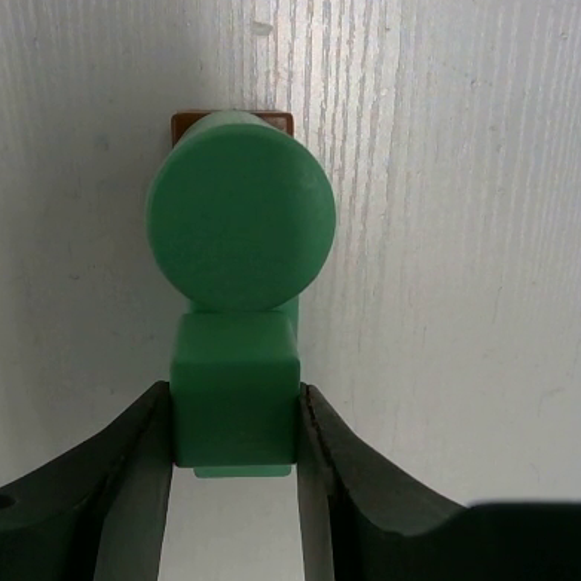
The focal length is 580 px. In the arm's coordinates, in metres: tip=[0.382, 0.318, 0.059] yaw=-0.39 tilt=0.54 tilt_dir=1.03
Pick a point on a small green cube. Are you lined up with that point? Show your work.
Small green cube: at (237, 367)
Spot straight below the gripper: (237, 396)
Offset right in the picture ≈ -0.001 m
Offset up in the picture ≈ 0.015 m
Picture right, in the arm's axes = (cos(yaw), sin(yaw)) = (cos(-0.39), sin(-0.39)) = (0.925, -0.380)
Picture up, in the arm's axes = (-sin(yaw), cos(yaw)) = (0.380, 0.925)
Move = offset right × picture right + offset up × picture up = -0.001 × (0.925, -0.380) + 0.015 × (0.380, 0.925) = (0.005, 0.014) m
Target = tip + move = (0.382, 0.318) + (0.005, 0.014) = (0.387, 0.332) m
Distance to move = √(0.005² + 0.014²) = 0.015 m
Lined up (within 0.02 m)? 0.015 < 0.02, so yes
